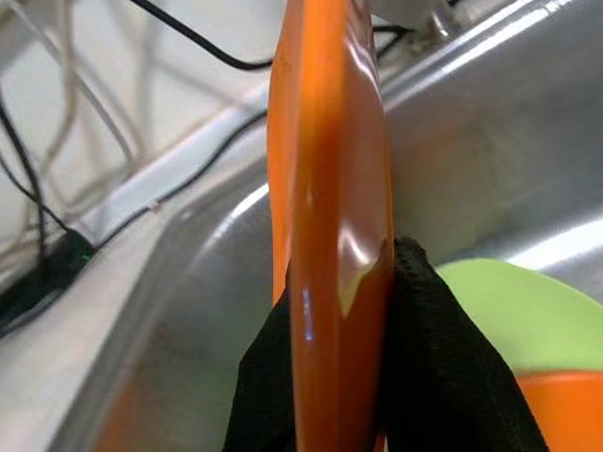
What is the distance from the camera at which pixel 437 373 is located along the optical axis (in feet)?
0.20

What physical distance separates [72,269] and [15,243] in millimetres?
82

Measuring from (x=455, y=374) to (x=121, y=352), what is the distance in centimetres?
26.0

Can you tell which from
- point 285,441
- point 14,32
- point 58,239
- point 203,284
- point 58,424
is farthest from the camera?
point 58,239

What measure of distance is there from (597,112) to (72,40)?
40.1 cm

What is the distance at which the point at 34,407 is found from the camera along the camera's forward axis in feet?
1.00

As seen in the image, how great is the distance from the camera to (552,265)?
32.8cm

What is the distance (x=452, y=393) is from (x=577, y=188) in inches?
12.31

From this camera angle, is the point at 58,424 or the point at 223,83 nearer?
the point at 58,424

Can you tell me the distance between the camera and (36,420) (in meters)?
0.29

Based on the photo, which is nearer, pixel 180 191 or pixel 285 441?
pixel 285 441

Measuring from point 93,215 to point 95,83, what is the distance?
0.14 metres

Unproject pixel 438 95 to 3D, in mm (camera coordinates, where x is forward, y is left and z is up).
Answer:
(289, -87, 83)

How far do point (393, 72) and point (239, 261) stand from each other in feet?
0.56

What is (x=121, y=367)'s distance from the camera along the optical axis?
0.880 feet

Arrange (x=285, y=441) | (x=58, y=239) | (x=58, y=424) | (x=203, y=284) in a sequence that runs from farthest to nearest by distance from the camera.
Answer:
(x=58, y=239)
(x=203, y=284)
(x=58, y=424)
(x=285, y=441)

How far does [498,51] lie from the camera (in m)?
0.27

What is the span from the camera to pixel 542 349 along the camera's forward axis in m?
0.27

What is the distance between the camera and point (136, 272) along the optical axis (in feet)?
1.22

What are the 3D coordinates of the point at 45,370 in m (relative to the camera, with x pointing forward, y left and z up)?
(0.341, 0.184, -0.104)

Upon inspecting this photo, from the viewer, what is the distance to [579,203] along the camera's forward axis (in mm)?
320

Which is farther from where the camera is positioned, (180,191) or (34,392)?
(180,191)

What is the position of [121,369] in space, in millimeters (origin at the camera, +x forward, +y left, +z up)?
(267, 102, -81)
